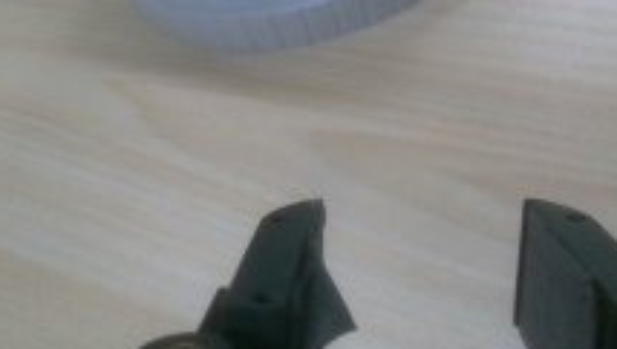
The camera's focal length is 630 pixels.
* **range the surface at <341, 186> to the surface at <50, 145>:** 4.3 inches
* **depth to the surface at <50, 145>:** 8.9 inches
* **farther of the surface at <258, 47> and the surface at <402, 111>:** The surface at <258, 47>
